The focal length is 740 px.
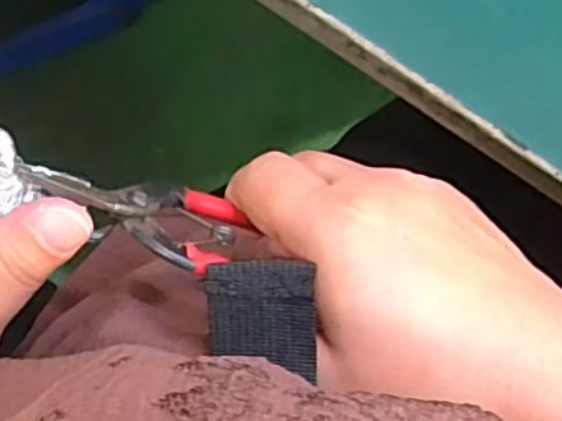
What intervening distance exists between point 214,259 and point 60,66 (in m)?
0.80

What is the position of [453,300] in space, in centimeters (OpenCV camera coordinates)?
(4.6, 2.5, 20.7)

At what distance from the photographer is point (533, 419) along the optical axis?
7.92 inches

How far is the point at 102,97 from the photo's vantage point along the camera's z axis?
950 millimetres

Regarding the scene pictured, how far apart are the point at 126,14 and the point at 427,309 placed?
31.79 inches

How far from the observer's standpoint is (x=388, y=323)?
206 mm

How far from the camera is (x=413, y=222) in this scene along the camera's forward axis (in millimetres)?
217

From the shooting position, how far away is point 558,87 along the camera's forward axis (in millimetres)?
280

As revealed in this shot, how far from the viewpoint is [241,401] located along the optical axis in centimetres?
13.9

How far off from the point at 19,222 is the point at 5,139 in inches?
0.95

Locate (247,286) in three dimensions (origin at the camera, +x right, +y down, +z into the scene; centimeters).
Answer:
(-1.0, 2.2, 21.3)

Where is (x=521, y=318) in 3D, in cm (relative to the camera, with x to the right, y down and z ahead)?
(6.5, 3.0, 21.0)

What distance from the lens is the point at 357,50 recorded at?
27.6 cm

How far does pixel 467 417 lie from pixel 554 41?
0.17 m

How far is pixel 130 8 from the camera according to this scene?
93.1 cm

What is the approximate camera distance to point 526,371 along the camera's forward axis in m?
0.20
